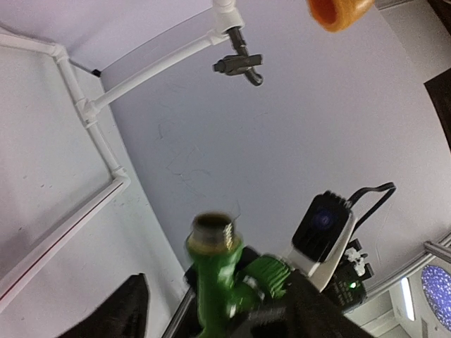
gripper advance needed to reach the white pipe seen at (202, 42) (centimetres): 39
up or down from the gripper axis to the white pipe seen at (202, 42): up
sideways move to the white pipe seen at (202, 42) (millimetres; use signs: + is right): -33
